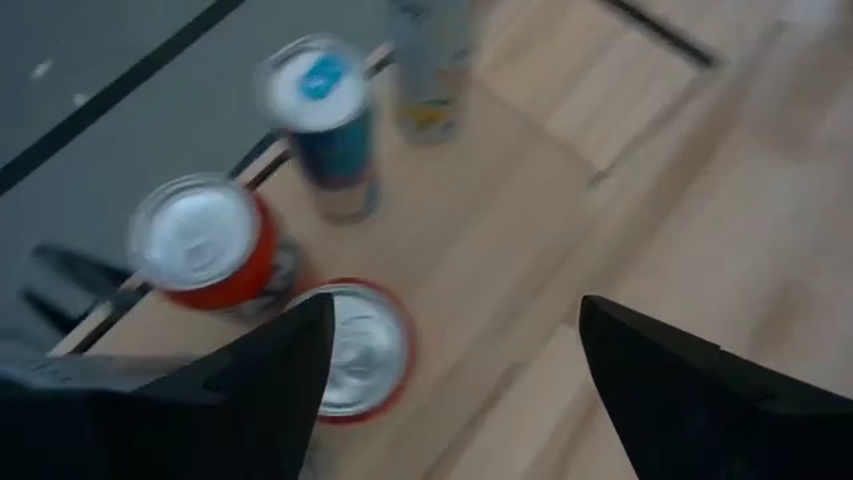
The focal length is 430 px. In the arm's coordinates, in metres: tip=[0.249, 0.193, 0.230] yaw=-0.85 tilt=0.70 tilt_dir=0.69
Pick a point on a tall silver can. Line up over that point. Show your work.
Tall silver can: at (431, 22)
Where the gripper would land: (439, 371)
Offset right in the picture ≈ -0.009 m
Offset up in the picture ≈ 0.164 m
Picture right, in the arm's axes = (cos(yaw), sin(yaw)) = (cos(-0.85), sin(-0.85)) = (0.660, -0.751)
Picture up, in the arm's axes = (-sin(yaw), cos(yaw)) = (0.751, 0.660)
Move = offset right × picture right + offset up × picture up = -0.009 × (0.660, -0.751) + 0.164 × (0.751, 0.660) = (0.117, 0.115) m
Goal = tip + move = (0.249, 0.193) + (0.117, 0.115) = (0.366, 0.308) m
Length of the move = √(0.117² + 0.115²) = 0.164 m
Already lined up (within 0.02 m)? 0.164 ≥ 0.02, so no
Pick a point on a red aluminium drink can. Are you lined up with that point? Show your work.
Red aluminium drink can: at (215, 252)
Where the gripper would land: (439, 371)
Offset right in the picture ≈ -0.103 m
Offset up in the picture ≈ 0.042 m
Picture right, in the arm's axes = (cos(yaw), sin(yaw)) = (cos(-0.85), sin(-0.85)) = (0.660, -0.751)
Picture up, in the arm's axes = (-sin(yaw), cos(yaw)) = (0.751, 0.660)
Move = offset right × picture right + offset up × picture up = -0.103 × (0.660, -0.751) + 0.042 × (0.751, 0.660) = (-0.036, 0.105) m
Goal = tip + move = (0.249, 0.193) + (-0.036, 0.105) = (0.213, 0.298) m
Length of the move = √((-0.036)² + 0.105²) = 0.111 m
Lined up (within 0.02 m)? 0.111 ≥ 0.02, so no
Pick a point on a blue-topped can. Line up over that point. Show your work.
Blue-topped can: at (315, 100)
Where the gripper would land: (439, 371)
Offset right in the picture ≈ -0.062 m
Offset up in the picture ≈ 0.111 m
Picture right, in the arm's axes = (cos(yaw), sin(yaw)) = (cos(-0.85), sin(-0.85)) = (0.660, -0.751)
Picture up, in the arm's axes = (-sin(yaw), cos(yaw)) = (0.751, 0.660)
Move = offset right × picture right + offset up × picture up = -0.062 × (0.660, -0.751) + 0.111 × (0.751, 0.660) = (0.042, 0.120) m
Goal = tip + move = (0.249, 0.193) + (0.042, 0.120) = (0.291, 0.313) m
Length of the move = √(0.042² + 0.120²) = 0.127 m
Already lined up (within 0.02 m)? 0.127 ≥ 0.02, so no
